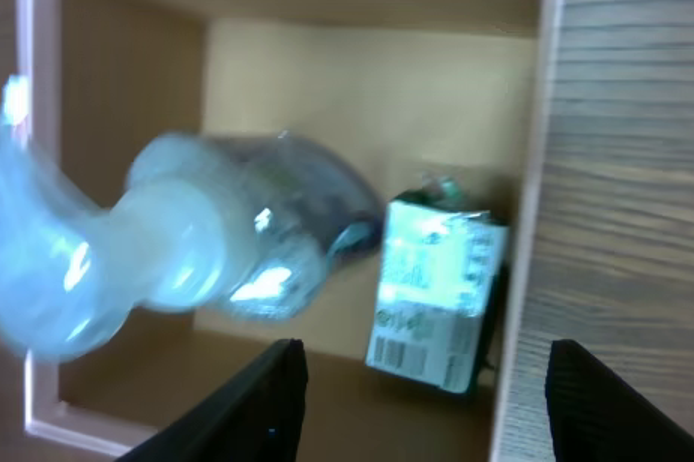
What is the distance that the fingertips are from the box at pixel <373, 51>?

191 millimeters

